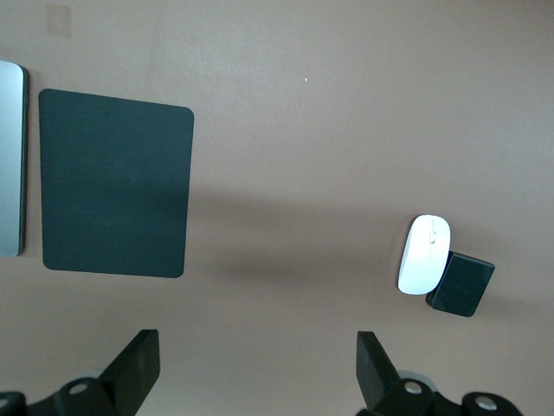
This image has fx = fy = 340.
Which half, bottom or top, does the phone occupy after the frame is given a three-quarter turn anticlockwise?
top
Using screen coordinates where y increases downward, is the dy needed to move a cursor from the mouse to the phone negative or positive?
negative
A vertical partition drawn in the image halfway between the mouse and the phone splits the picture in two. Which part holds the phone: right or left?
left
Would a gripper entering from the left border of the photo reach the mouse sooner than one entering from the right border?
no
